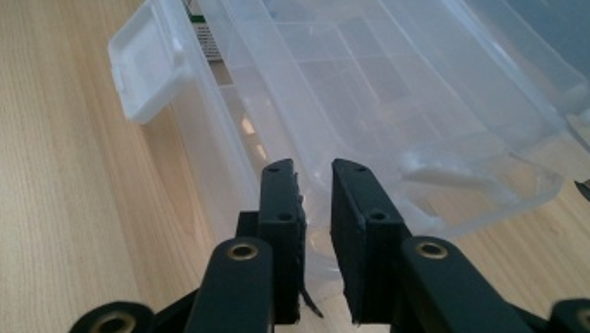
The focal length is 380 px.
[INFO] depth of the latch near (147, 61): 0.215m
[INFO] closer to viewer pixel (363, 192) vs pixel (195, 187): pixel (363, 192)
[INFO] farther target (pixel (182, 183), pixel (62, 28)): pixel (62, 28)
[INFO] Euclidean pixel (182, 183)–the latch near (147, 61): 0.084m
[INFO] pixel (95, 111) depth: 0.266m
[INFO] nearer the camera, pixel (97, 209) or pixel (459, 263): pixel (459, 263)
